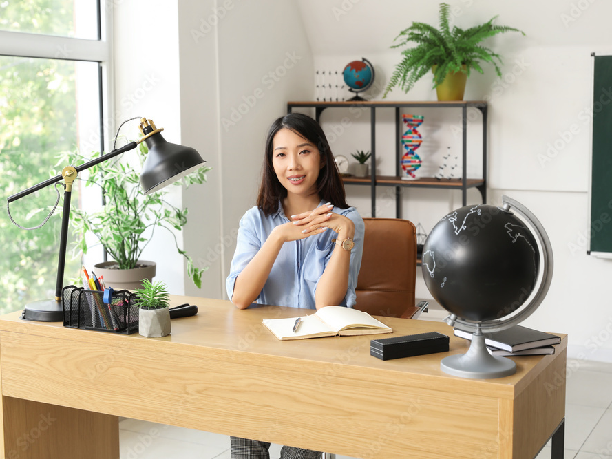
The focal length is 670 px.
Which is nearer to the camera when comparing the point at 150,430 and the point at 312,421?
the point at 312,421

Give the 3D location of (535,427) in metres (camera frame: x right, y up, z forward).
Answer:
(0.54, -0.46, 1.56)

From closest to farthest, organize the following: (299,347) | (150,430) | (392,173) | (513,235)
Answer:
(513,235), (299,347), (150,430), (392,173)

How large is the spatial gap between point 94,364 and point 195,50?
205 cm

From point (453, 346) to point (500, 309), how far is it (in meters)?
0.29

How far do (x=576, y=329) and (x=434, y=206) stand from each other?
1.18 metres

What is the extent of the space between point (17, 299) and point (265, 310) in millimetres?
1536

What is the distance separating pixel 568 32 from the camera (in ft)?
12.9

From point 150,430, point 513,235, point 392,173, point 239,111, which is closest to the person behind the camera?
point 513,235

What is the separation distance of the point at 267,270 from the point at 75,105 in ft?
5.78

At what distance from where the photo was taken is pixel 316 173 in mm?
2215

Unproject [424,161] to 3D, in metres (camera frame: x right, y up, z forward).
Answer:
(0.79, 0.46, 4.48)

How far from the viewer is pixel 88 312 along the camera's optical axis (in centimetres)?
190

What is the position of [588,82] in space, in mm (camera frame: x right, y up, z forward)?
(1666, 869, 3954)

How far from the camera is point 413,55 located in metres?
4.10

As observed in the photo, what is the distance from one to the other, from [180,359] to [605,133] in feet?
10.2

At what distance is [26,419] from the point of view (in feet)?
6.91

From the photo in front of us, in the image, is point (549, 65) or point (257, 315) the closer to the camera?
point (257, 315)

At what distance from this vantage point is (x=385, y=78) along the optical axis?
456cm

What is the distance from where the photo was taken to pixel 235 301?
2.13m

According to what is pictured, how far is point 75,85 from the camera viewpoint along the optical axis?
131 inches

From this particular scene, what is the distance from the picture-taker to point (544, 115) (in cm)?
409

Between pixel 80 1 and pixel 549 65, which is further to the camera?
pixel 549 65
